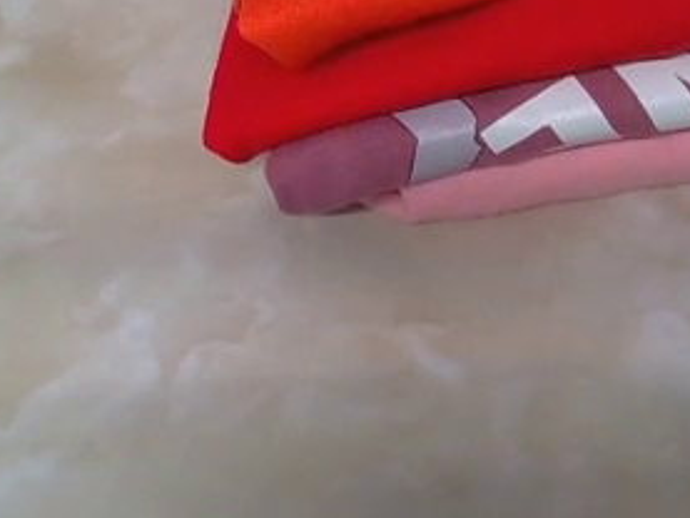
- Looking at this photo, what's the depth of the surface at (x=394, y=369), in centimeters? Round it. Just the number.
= 20
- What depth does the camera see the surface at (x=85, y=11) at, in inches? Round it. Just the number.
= 12
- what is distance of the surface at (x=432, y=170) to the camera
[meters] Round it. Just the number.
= 0.21
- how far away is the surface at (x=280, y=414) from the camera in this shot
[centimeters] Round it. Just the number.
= 20
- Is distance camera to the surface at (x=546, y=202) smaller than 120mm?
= No.
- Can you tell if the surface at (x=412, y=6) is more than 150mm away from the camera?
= Yes.
